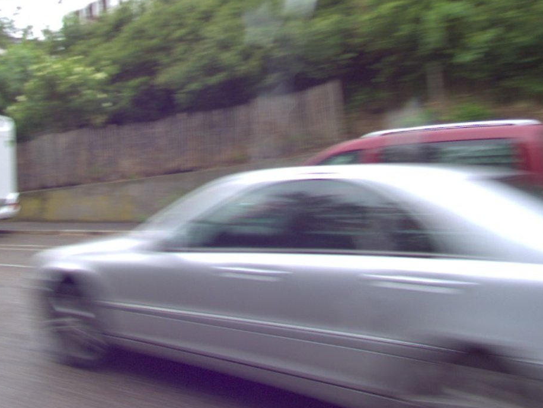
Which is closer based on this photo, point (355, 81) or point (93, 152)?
point (93, 152)

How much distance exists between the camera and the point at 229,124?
1615 centimetres

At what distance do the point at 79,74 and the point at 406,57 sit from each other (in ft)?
28.0

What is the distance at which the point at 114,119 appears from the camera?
66.0 feet

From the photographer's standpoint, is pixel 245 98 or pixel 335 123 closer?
pixel 335 123

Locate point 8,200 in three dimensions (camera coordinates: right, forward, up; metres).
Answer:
(-6.14, 13.01, 0.05)

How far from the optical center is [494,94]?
13.2 meters

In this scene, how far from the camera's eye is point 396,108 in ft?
48.3

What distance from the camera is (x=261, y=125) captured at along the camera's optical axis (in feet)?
48.8

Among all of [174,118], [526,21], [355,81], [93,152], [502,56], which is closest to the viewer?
[526,21]

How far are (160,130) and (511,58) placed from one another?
26.7 feet

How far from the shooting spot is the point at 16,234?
44.6 feet

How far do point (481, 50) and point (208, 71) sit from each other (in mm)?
6349

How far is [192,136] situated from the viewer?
58.4ft

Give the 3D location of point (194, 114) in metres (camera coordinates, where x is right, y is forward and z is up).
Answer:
(-2.48, 18.89, 2.81)

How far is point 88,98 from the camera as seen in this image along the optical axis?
15378 millimetres

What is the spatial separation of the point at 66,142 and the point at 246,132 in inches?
210

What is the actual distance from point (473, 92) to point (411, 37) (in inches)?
69.1

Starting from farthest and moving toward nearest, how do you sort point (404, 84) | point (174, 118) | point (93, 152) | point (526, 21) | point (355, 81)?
point (174, 118) → point (355, 81) → point (93, 152) → point (404, 84) → point (526, 21)

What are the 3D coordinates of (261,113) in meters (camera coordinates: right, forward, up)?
(-0.28, 14.87, 2.18)

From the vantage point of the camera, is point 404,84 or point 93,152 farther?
point 93,152

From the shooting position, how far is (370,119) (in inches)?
591

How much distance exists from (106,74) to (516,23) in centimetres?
1137
